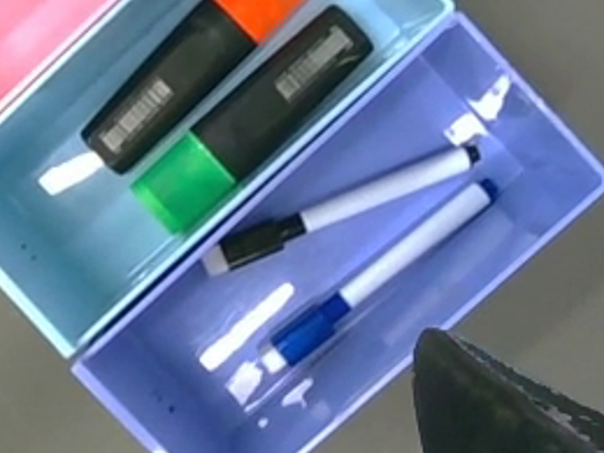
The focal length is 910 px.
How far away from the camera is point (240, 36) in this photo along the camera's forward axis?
340mm

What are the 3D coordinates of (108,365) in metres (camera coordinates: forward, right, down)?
(0.306, -0.066, 0.048)

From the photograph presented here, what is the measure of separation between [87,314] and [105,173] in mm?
61

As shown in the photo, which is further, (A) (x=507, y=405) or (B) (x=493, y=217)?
(B) (x=493, y=217)

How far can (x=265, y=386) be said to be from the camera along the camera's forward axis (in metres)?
0.365

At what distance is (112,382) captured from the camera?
0.982ft

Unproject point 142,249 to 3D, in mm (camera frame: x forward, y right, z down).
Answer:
(360, -64, 9)

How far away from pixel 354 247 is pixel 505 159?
66 mm

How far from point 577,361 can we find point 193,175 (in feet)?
0.552

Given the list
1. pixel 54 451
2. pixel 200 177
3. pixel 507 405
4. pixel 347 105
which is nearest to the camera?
pixel 507 405

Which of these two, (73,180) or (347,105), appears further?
(73,180)

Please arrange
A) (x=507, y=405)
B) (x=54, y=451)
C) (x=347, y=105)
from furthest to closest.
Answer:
(x=54, y=451)
(x=347, y=105)
(x=507, y=405)

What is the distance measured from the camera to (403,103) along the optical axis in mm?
360

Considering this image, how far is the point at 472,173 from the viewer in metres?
0.364

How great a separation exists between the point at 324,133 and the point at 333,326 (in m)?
0.093

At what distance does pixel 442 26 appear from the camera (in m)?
0.290

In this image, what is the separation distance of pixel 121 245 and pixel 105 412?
0.231ft

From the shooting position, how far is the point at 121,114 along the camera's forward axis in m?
0.342

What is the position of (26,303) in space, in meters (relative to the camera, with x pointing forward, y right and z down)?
(0.287, -0.089, 0.025)

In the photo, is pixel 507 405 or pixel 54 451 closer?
pixel 507 405

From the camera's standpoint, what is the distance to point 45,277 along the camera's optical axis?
31.6 cm

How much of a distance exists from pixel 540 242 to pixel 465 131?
0.076 metres

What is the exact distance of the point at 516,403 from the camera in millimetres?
115
